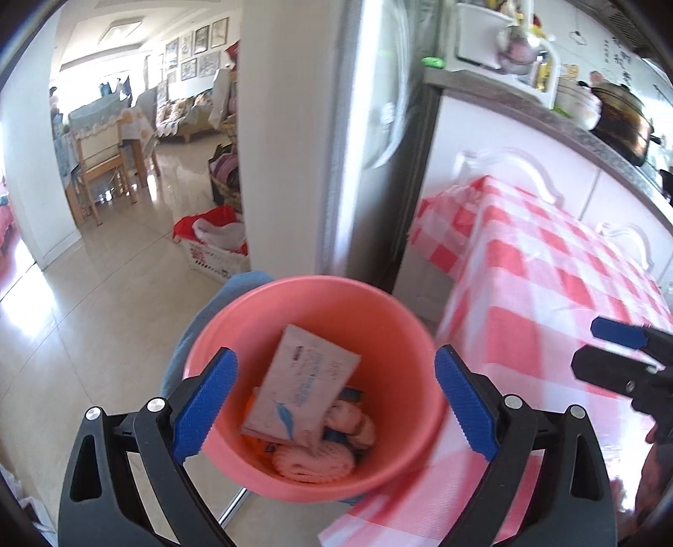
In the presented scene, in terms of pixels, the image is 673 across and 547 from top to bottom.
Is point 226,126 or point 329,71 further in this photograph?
point 226,126

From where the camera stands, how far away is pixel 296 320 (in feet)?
0.988

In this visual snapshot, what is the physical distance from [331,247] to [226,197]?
0.985 metres

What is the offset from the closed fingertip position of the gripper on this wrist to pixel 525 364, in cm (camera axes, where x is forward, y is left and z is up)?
(0.9, -13.2, -2.6)

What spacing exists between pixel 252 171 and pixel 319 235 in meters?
0.189

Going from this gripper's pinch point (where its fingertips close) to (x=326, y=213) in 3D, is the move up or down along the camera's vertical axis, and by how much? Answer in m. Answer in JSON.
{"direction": "up", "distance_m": 0.123}

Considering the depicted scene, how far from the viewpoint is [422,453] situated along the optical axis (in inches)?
6.32

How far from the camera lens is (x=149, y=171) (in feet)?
6.345

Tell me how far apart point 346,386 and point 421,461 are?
8.29 inches

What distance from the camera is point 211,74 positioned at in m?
2.898

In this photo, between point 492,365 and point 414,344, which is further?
point 414,344

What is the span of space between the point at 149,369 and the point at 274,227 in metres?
0.701

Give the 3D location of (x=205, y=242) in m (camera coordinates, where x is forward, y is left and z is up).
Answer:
(0.884, 0.503, 0.137)

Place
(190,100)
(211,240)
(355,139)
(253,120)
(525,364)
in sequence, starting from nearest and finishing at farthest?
(525,364), (355,139), (253,120), (211,240), (190,100)

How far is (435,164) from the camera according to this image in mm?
521

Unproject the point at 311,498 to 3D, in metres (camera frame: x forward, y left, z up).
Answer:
(0.122, 0.017, -0.143)

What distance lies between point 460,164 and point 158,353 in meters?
1.065

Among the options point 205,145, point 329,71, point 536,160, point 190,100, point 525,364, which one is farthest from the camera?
point 190,100

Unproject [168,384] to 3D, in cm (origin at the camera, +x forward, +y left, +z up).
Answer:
(20.0, 16.8, -10.5)

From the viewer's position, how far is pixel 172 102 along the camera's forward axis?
3219mm

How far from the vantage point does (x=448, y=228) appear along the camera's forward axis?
542mm

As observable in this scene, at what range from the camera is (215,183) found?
1189mm

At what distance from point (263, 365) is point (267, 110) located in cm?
37.2

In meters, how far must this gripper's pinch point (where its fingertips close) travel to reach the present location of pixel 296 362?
0.178

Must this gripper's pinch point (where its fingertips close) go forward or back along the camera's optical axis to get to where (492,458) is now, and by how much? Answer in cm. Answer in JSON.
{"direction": "back", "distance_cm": 7.8}

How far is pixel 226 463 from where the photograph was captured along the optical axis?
128mm

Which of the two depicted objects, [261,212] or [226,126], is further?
[226,126]
